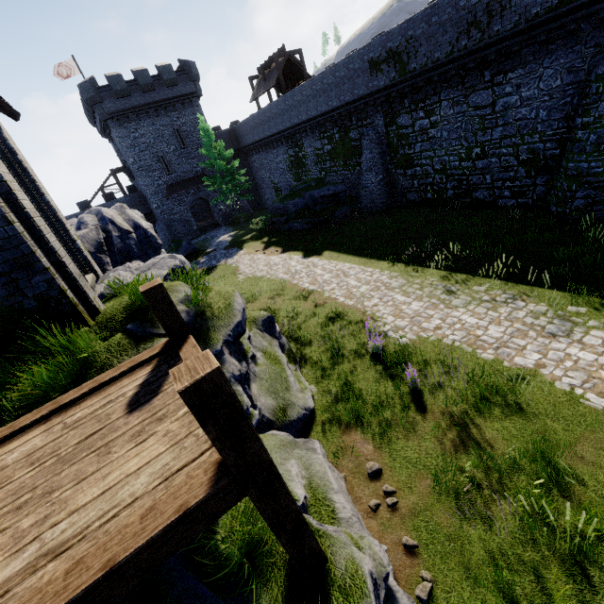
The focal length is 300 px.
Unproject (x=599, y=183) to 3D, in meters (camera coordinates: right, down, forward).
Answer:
(12.01, -4.78, 12.18)

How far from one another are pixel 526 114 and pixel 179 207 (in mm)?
33488

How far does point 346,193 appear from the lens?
27875 millimetres

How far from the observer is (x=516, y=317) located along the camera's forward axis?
9.01 meters

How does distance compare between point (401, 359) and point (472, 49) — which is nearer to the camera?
point (401, 359)

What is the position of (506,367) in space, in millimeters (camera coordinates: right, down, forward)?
(5090, 1634, 7523)

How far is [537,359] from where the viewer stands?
7465 millimetres

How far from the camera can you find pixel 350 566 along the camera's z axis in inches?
147

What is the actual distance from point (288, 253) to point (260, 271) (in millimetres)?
2839

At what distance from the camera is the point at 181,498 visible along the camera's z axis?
2.55 meters

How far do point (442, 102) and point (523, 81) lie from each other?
13.7 ft

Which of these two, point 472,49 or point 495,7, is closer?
point 495,7

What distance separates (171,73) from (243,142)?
33.0 feet

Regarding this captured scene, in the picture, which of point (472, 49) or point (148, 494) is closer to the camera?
point (148, 494)

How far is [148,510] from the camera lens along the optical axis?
100 inches

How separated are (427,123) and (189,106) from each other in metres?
27.8

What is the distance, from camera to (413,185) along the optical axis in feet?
70.7

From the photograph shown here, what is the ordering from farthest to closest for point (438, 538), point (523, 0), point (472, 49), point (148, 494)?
point (472, 49), point (523, 0), point (438, 538), point (148, 494)

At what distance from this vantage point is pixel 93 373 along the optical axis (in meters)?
5.21

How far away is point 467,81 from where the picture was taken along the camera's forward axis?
51.9 feet

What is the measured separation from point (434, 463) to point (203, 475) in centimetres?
517

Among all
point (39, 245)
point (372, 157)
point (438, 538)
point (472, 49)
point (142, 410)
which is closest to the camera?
point (142, 410)

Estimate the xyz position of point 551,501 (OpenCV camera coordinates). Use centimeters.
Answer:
(392, 313, 474)
